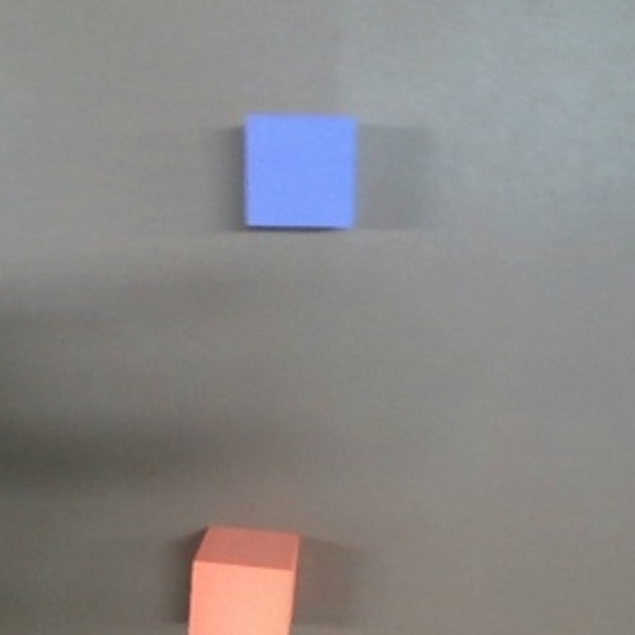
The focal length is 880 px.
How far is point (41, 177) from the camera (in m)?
0.545
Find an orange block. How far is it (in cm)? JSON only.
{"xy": [245, 570], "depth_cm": 54.3}
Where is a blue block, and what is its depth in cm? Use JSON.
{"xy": [301, 154], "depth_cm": 47.6}
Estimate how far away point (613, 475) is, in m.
0.576
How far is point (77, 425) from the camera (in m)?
0.585
